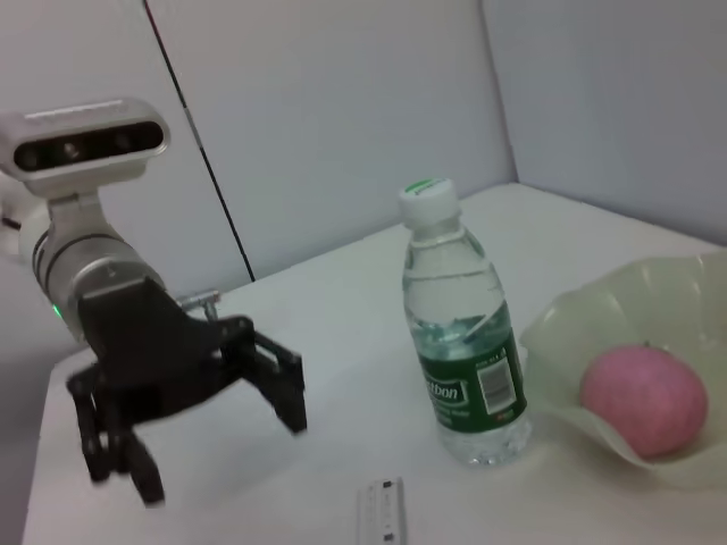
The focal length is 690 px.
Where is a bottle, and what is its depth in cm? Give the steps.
Pixel: (459, 362)
Opposite edges: (421, 180), (500, 461)
Apparent size = sqrt((500 - 421)^2 + (461 - 180)^2) = 292 px
Physical size: about 17.9 cm
Distance = focal length * physical size / apparent size = 690 * 17.9 / 292 = 42.3 cm
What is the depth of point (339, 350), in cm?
61.1
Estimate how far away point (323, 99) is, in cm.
78.8
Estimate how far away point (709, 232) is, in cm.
61.6
